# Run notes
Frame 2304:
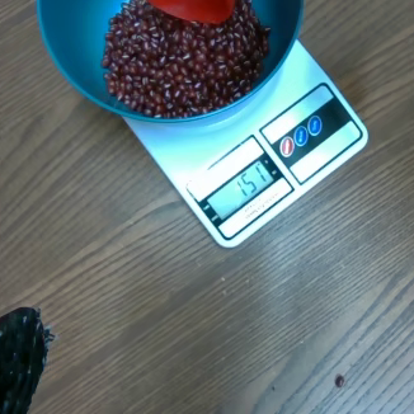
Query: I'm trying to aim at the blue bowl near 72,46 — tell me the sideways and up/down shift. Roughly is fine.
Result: left: 12 cm, up: 3 cm
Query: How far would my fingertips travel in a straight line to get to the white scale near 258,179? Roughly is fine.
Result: roughly 24 cm
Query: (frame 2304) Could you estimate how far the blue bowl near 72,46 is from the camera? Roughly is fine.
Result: roughly 28 cm
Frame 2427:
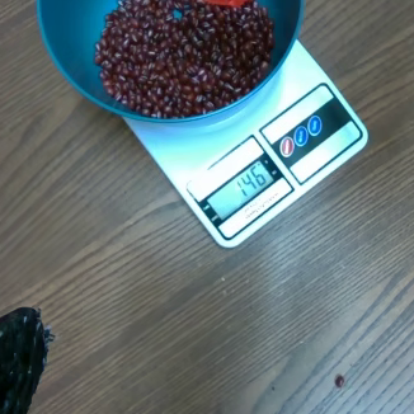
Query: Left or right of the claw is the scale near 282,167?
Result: right
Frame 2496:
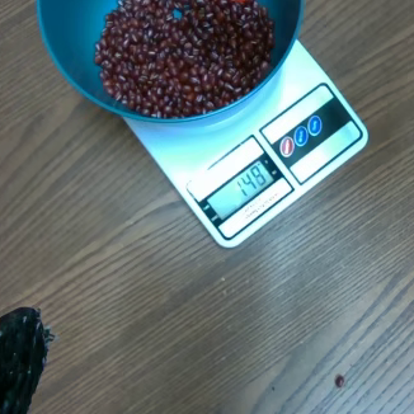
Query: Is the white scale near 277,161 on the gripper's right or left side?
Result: right
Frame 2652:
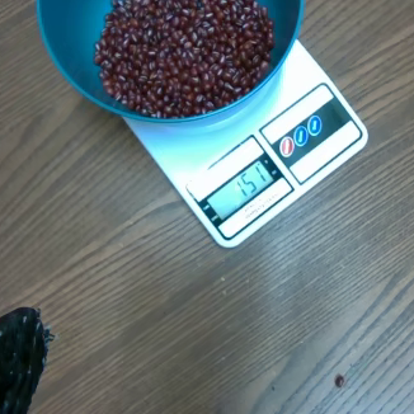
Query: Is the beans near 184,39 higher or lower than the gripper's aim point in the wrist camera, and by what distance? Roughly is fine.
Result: up: 3 cm
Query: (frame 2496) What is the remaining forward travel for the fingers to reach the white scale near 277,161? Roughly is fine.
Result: roughly 24 cm
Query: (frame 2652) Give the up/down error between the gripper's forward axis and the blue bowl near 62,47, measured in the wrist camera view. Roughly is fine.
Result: up: 4 cm
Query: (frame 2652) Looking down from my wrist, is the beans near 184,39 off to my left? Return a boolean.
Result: true
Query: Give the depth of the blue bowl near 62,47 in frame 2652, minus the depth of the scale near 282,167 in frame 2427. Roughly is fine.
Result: -7 cm
